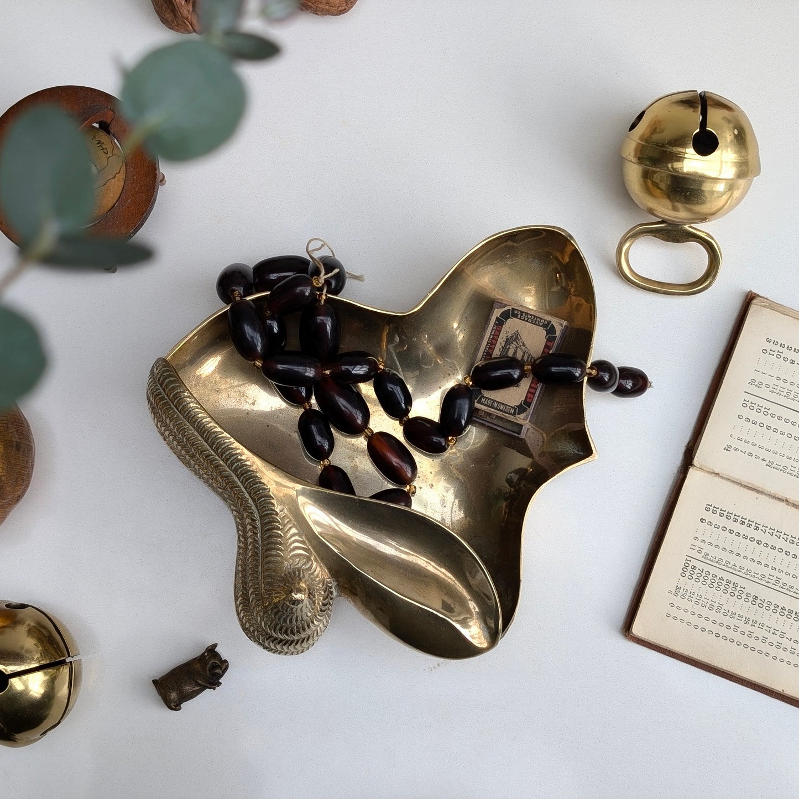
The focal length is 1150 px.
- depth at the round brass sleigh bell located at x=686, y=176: 476 mm.
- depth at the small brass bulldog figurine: 508 mm.
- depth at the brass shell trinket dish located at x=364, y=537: 456 mm.
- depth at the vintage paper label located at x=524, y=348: 502 mm.
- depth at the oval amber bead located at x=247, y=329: 472 mm.
